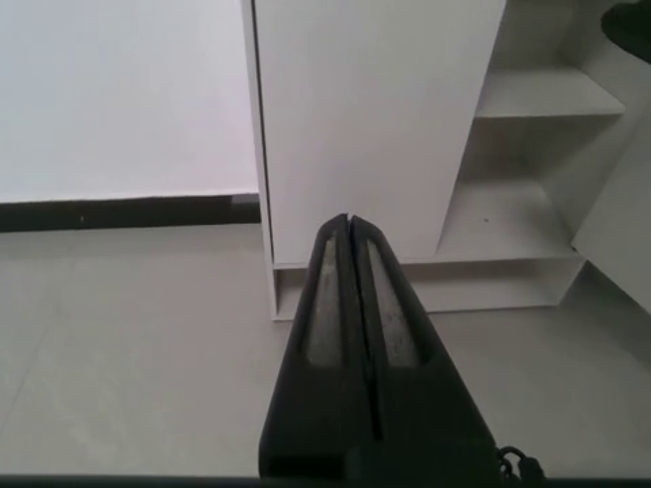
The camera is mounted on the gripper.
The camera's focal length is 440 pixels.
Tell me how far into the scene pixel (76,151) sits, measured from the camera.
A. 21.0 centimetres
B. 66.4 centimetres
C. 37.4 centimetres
B
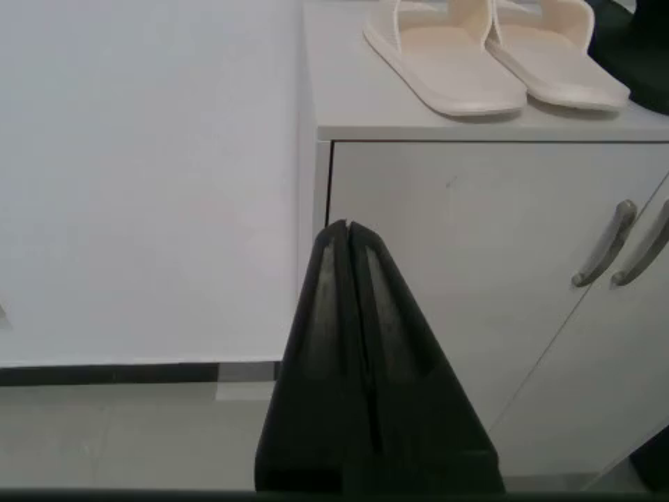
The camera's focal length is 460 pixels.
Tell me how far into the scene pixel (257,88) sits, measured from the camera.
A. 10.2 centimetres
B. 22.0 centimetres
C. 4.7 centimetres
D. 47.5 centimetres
D
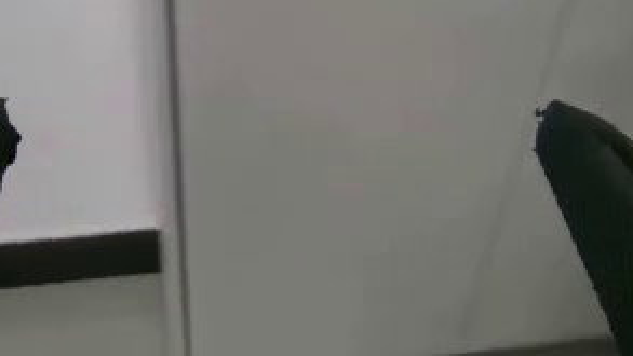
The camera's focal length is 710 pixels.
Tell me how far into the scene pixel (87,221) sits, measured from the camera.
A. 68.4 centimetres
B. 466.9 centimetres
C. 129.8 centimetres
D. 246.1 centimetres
A
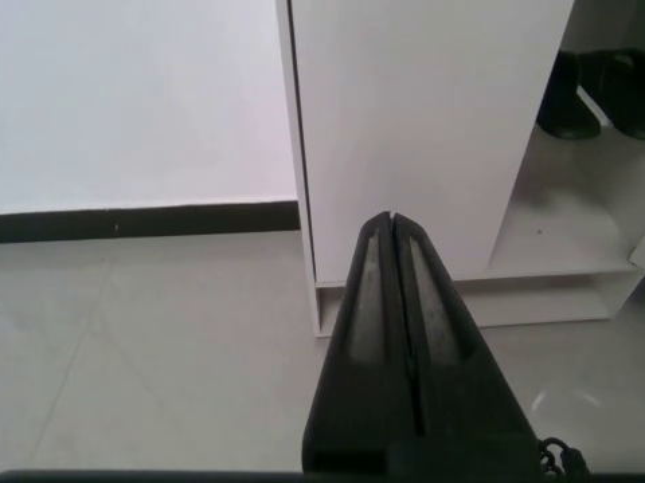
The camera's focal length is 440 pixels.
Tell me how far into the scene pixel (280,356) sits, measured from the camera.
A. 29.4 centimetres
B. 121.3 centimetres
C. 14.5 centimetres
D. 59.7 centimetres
D
